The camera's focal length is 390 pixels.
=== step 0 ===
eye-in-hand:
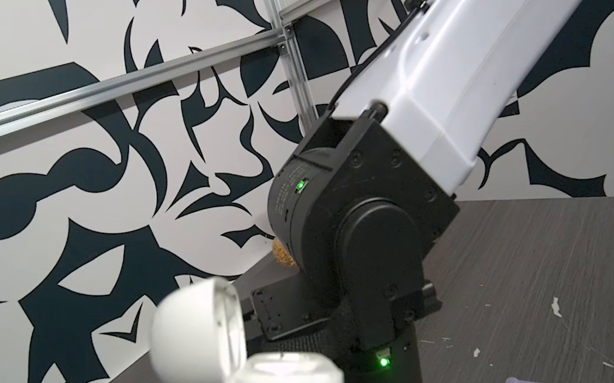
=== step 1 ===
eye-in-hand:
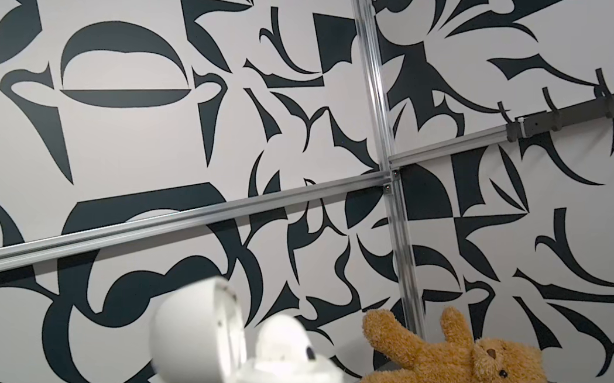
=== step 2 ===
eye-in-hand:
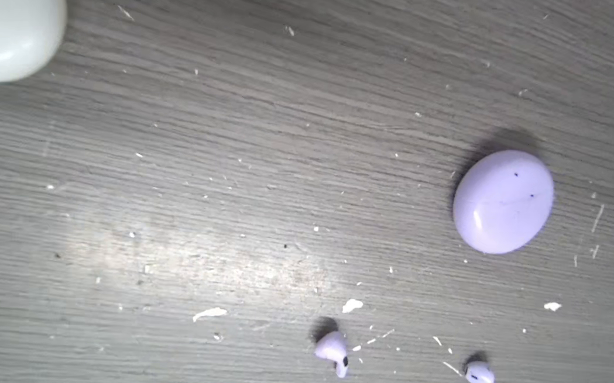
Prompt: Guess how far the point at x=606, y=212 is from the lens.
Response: It's roughly 24cm from the lens.

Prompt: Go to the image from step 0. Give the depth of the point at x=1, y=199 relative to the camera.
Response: Its depth is about 56cm.

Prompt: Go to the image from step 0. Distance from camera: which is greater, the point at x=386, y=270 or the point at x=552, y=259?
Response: The point at x=552, y=259 lies farther out.

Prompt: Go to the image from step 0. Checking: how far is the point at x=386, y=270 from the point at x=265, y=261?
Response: 70cm or so.

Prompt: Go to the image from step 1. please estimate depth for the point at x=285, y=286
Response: I'd estimate 82cm.

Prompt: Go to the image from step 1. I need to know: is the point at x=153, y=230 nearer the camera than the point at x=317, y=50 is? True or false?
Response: true

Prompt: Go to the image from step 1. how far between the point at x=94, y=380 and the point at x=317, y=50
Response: That's roughly 78cm.

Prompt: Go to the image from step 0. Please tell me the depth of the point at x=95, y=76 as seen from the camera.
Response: Its depth is about 66cm.

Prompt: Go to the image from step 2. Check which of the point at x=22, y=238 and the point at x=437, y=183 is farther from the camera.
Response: The point at x=437, y=183, by depth.

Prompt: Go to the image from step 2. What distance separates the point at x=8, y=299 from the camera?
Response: It's roughly 16cm from the lens.

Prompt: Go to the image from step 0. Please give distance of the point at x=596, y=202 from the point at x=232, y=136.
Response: About 67cm.

